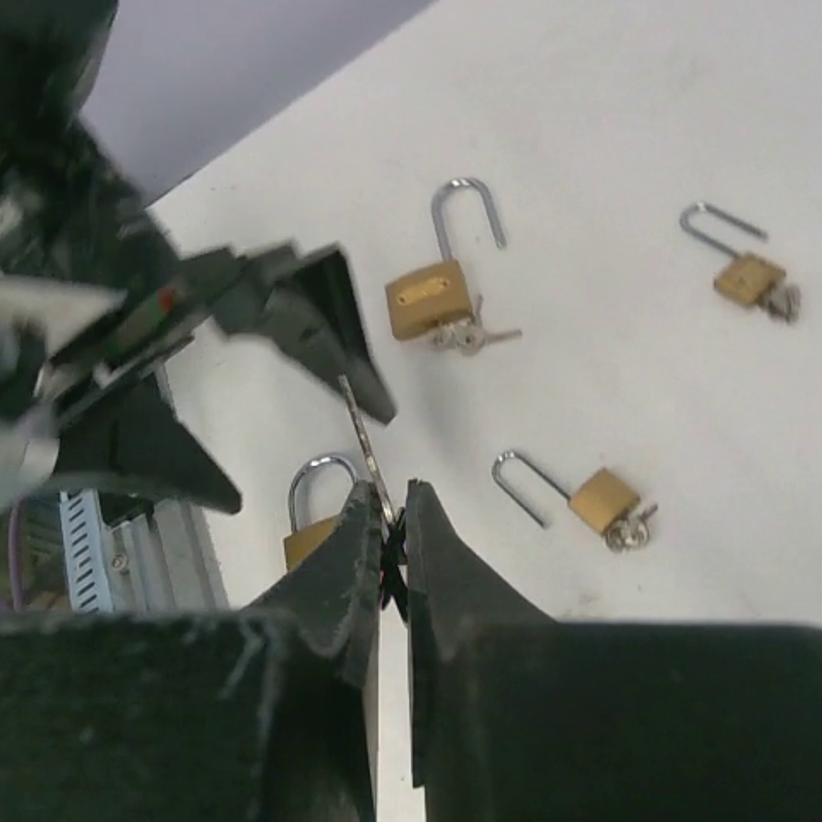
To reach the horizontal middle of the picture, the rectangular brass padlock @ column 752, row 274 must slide left.
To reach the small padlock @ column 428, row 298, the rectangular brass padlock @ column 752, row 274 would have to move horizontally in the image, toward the left.
